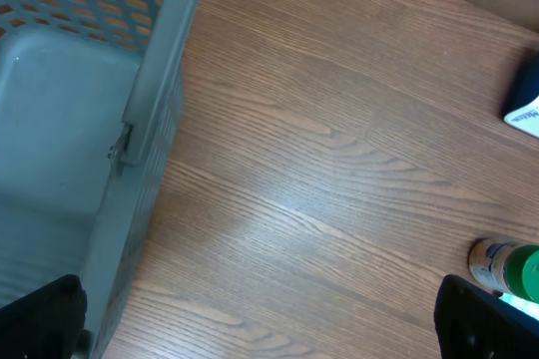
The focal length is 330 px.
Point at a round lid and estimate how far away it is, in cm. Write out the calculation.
Pixel: (535, 265)
Edge pixels: (535, 246), (535, 302)
Span in the image = 302 - 246 = 56 px
Actual span ≈ 6.2 cm
Distance from the camera = focal length · actual span / span in the image = 330 · 6.2 / 56 = 36.5 cm
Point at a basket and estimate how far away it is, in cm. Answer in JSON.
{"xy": [54, 85], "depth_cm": 40.6}
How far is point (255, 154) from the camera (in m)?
0.437
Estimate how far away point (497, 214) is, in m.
0.454
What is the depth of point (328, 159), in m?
0.443
